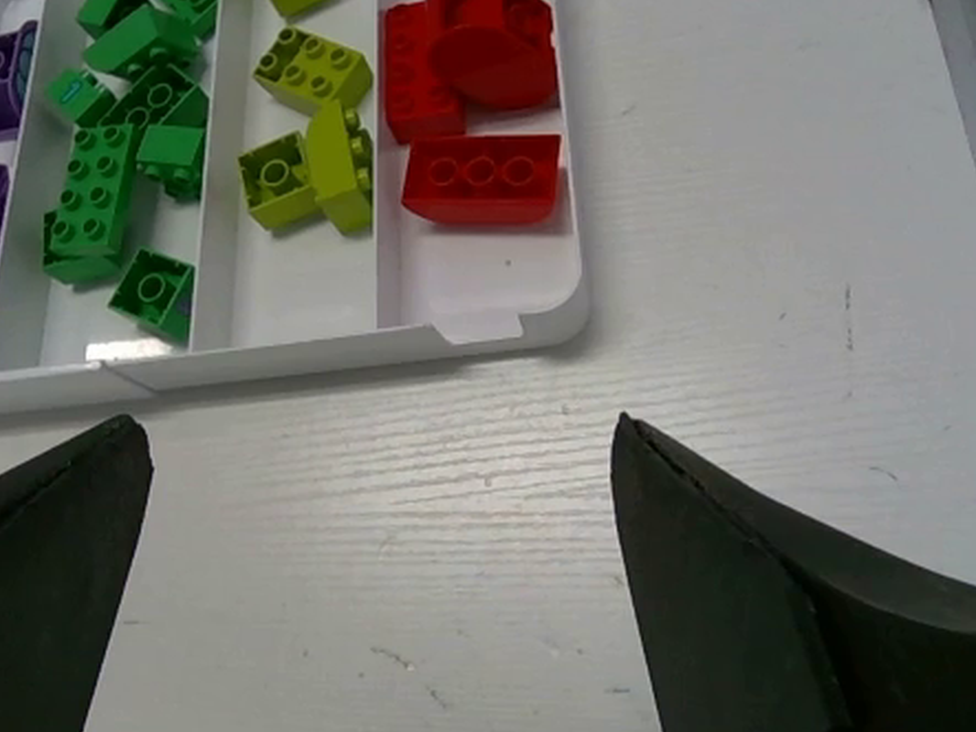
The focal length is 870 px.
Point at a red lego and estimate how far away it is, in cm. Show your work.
Pixel: (499, 179)
Endpoints: (481, 137), (481, 225)
Apparent size = 225 - 137 = 88 px
Real size: about 3.7 cm
Distance from the camera = focal length * real size / apparent size = 870 * 3.7 / 88 = 36.6 cm
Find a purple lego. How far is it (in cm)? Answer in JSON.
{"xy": [1, 58], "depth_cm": 43.8}
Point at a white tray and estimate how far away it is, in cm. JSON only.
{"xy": [309, 300], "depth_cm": 38.3}
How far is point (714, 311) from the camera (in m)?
0.331
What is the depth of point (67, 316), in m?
0.418
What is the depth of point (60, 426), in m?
0.402
